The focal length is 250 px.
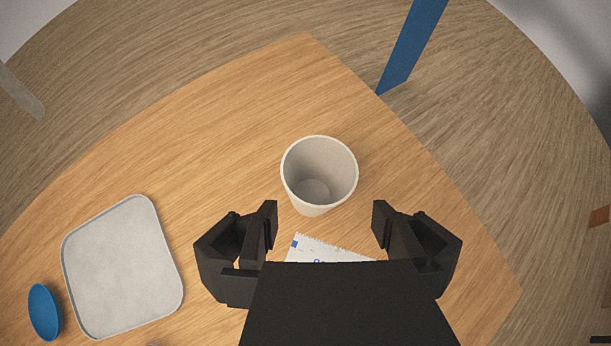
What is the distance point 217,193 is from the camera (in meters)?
0.37

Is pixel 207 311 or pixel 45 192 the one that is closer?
pixel 207 311

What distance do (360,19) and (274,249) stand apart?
196.0 cm

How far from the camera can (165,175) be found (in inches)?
14.62

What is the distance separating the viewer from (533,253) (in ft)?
3.50

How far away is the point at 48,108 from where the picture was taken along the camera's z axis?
1.24 meters

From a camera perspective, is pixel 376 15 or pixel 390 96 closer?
pixel 390 96

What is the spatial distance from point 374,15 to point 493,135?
1.33 metres

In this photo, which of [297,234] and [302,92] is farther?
[302,92]

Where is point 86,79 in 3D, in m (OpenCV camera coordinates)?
(-1.749, -0.746, 1.353)

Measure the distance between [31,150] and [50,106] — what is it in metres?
0.41

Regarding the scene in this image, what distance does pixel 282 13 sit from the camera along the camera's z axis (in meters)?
1.66

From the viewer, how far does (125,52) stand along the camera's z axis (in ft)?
4.79

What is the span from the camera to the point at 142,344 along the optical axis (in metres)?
0.26

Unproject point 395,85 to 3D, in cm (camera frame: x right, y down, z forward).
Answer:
(55.9, -54.1, 141.1)

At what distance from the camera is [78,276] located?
0.28 meters

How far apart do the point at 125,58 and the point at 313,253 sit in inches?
80.24
